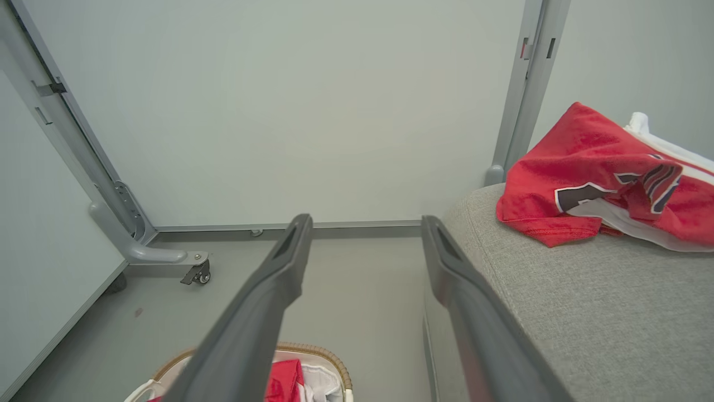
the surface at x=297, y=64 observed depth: 544 mm
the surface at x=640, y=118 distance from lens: 274 mm
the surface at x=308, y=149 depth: 645 mm
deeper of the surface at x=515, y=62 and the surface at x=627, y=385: the surface at x=515, y=62
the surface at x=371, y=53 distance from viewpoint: 528 mm
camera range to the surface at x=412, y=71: 542 mm
